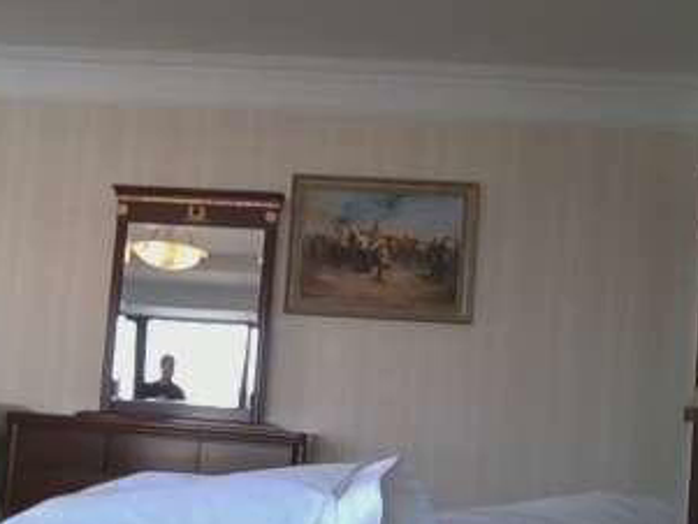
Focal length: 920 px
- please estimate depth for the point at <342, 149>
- 13.1 ft
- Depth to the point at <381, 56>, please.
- 13.0 ft
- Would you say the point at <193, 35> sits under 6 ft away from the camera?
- no
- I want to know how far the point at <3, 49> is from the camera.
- 13.4 ft
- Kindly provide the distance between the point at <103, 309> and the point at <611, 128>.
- 7.5 ft
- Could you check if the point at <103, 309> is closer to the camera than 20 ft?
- yes
